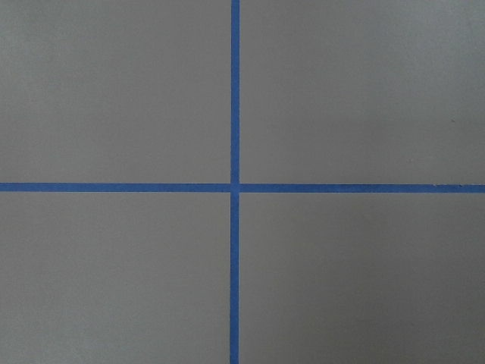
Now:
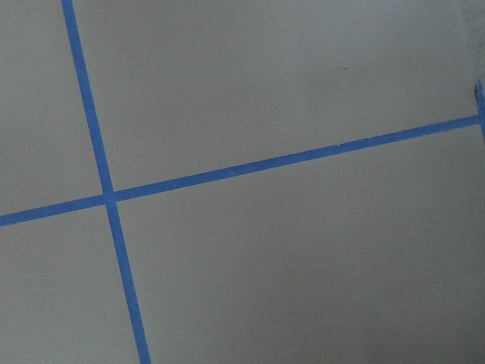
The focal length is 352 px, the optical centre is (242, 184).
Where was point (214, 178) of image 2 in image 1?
[323, 190]
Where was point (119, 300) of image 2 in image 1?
[224, 274]
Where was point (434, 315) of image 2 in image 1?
out of view
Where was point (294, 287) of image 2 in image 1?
[371, 299]
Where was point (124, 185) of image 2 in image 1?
[249, 180]
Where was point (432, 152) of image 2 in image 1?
out of view
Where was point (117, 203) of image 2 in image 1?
[239, 194]
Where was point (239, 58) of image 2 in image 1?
[365, 95]
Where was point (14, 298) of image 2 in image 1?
[141, 252]
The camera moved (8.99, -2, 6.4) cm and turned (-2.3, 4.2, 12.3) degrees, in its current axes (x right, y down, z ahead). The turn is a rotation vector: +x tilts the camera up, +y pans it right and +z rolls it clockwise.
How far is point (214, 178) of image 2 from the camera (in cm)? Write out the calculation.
Match in image 1: (323, 190)
Lens distortion: small
Without the rotation = (323, 190) rotated by (2.3, -4.2, -12.3) degrees = (294, 162)
Shift in x = 294 - 214 = 80 px
Pixels from centre = 294 - 242 = 52 px
Depth = (focal length * move right - pixels from centre * move ahead) / shift = (352 * 8.99 - 52 * 6.4) / 80 = (3164.48 - 332.8) / 80 = 2831.68 / 80 = 35.4 cm
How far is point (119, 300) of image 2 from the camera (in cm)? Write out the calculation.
Match in image 1: (224, 274)
Lens distortion: small
Without the rotation = (224, 274) rotated by (2.3, -4.2, -12.3) degrees = (217, 264)
Shift in x = 217 - 119 = 98 px
Pixels from centre = 217 - 242 = -25 px
Depth = (focal length * move right - pixels from centre * move ahead) / shift = (352 * 8.99 - (-25) * 6.4) / 98 = (3164.48 - (-160)) / 98 = 3324.48 / 98 = 33.9 cm
